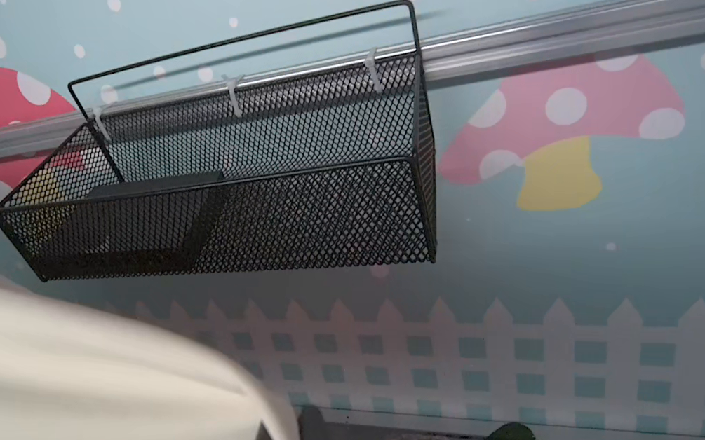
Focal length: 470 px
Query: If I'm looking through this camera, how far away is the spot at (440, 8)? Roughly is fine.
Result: About 0.42 metres from the camera.
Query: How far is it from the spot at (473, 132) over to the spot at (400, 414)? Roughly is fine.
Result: My estimate is 0.39 metres.
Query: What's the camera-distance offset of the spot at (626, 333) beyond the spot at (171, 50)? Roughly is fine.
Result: 0.07 metres behind.
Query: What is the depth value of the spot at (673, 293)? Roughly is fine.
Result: It's 0.52 metres away.
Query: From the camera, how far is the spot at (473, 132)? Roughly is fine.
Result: Roughly 0.47 metres from the viewpoint.
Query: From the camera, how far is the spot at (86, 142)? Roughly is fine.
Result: Around 0.48 metres.
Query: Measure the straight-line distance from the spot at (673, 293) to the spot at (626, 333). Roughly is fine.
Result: Best guess: 0.06 metres.
